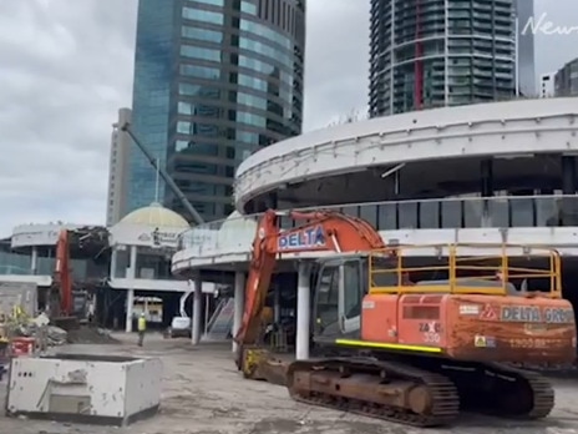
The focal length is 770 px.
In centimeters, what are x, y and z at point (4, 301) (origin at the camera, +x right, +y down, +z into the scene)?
(-1452, 429, 3862)

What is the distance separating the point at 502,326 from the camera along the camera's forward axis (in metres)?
12.3

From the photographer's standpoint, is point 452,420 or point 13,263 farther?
point 13,263

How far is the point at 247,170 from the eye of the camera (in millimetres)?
33491

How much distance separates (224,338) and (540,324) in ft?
109

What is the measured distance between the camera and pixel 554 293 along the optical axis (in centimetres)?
1329

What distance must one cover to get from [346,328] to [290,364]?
289 centimetres

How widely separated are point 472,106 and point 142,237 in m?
37.5

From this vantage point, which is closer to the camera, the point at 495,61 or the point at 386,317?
the point at 386,317

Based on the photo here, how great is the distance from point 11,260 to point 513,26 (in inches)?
1985

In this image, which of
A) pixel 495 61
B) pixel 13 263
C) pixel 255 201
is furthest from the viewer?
pixel 495 61

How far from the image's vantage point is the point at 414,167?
2692 centimetres

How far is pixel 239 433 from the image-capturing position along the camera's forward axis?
11.7 m

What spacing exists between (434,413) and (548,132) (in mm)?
12993

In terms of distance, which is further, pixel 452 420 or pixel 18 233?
pixel 18 233

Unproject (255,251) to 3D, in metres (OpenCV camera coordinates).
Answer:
(-0.87, 0.90, 20.25)

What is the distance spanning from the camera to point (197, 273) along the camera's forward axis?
35493 millimetres

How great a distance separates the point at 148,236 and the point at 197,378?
3808 centimetres

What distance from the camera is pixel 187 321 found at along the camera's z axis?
49.6 meters

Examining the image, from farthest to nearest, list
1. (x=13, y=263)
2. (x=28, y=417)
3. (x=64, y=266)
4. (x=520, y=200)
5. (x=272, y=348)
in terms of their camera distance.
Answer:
(x=13, y=263), (x=64, y=266), (x=272, y=348), (x=520, y=200), (x=28, y=417)

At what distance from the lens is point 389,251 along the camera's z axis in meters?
14.6

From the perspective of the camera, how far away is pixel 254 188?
32319 millimetres

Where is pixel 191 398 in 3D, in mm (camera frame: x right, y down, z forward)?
(-2045, 3792, 16034)
